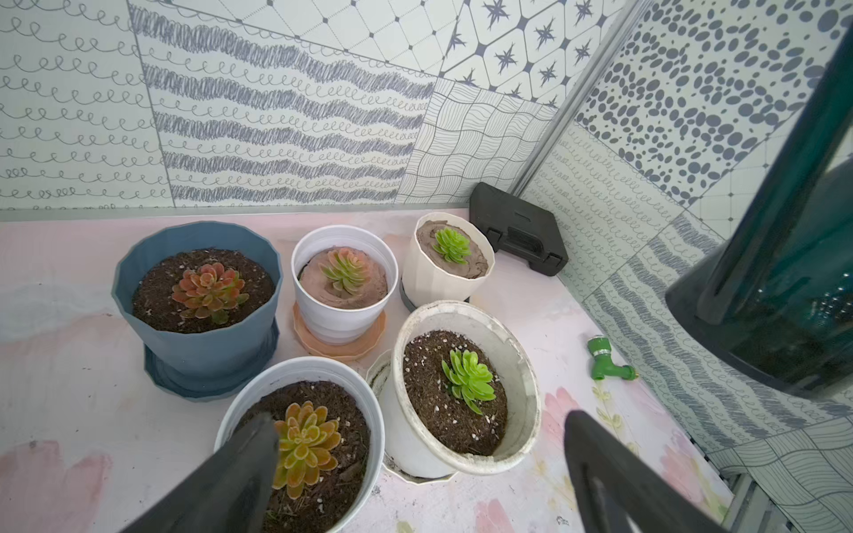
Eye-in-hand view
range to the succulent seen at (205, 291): 29.7 cm.
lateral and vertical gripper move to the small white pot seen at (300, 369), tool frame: 11.5 cm to the left, 12.9 cm down.
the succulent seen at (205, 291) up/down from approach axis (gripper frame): 7.3 cm down.
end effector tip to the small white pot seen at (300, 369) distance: 22.8 cm.
